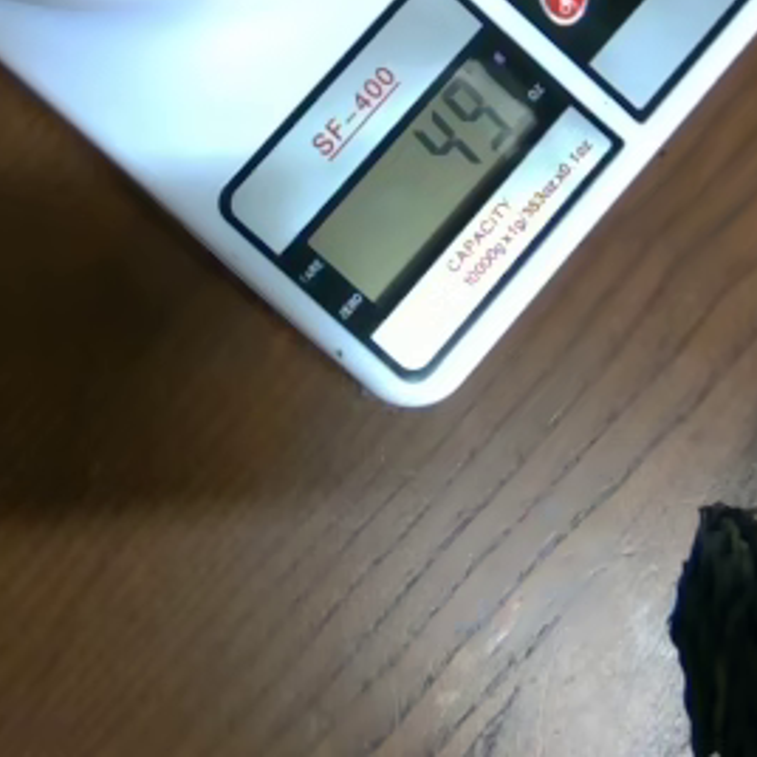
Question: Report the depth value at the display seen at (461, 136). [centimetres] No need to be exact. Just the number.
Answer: 18

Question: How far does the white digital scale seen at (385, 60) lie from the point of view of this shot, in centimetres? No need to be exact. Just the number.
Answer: 18

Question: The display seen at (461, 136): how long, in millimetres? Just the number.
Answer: 50

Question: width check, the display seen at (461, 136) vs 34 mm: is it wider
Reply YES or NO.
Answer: NO

